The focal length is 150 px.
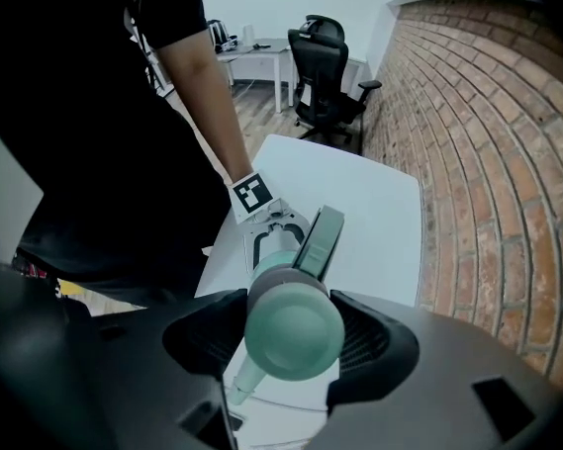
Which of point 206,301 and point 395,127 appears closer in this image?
point 206,301

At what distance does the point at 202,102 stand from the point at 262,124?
5.566 ft

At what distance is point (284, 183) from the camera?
17.40 inches

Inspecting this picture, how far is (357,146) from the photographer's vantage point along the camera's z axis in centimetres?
137.6

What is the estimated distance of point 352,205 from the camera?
16.16 inches

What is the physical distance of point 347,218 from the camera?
40.0 centimetres

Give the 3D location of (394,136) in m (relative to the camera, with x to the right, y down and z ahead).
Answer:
(0.660, -0.516, 0.662)

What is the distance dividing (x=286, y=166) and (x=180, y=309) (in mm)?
469

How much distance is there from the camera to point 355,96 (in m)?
1.28

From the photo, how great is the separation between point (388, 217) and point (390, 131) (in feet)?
2.52

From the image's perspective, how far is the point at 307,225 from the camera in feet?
0.93

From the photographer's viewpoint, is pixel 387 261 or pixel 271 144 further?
pixel 271 144

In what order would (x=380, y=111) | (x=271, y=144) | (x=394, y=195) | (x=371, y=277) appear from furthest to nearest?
1. (x=380, y=111)
2. (x=271, y=144)
3. (x=394, y=195)
4. (x=371, y=277)

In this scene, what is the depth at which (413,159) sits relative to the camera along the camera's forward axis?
0.47 meters

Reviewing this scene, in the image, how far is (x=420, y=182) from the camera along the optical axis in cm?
41.6

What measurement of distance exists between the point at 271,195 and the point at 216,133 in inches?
5.89

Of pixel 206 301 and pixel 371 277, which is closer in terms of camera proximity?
pixel 206 301

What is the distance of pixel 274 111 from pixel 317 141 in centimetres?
78.1

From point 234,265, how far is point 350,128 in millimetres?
1919

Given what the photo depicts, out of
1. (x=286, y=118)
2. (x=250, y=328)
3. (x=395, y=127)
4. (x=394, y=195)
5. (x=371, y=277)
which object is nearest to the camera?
(x=250, y=328)

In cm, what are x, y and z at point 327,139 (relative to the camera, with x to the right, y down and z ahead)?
(48.3, -91.4, 141.7)

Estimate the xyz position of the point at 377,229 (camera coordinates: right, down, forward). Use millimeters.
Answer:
(277, 16, 384)

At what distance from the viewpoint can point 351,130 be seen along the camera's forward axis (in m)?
1.46
